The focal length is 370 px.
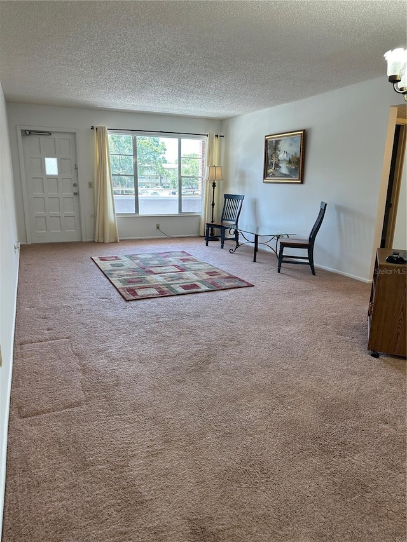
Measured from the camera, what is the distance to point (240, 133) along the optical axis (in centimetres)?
721

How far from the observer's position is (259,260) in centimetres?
588

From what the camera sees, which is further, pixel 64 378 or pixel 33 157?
pixel 33 157

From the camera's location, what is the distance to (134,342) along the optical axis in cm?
290

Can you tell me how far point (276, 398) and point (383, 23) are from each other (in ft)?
9.38

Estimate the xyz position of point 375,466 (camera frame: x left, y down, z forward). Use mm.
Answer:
(-799, 907, 1717)

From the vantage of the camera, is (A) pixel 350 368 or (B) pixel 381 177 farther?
(B) pixel 381 177

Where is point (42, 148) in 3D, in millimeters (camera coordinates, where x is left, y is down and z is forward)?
(2894, -2203, 6633)

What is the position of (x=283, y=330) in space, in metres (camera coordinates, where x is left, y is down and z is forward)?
(-0.69, 0.51, 3.18)

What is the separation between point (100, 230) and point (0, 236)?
471cm

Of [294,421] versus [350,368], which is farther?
[350,368]

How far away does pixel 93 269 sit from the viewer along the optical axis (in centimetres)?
508

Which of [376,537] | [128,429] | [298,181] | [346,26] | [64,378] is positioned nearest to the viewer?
[376,537]

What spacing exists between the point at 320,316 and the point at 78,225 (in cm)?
527

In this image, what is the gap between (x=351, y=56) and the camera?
3562 mm

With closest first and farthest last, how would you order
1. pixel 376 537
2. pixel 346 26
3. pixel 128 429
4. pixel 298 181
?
pixel 376 537
pixel 128 429
pixel 346 26
pixel 298 181

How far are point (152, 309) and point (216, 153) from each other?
5118mm

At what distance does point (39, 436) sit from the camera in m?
1.84

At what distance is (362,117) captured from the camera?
457 centimetres

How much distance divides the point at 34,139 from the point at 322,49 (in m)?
5.18

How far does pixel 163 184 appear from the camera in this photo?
770 cm

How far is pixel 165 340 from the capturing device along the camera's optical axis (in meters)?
2.93

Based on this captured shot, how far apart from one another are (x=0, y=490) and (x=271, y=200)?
18.9ft
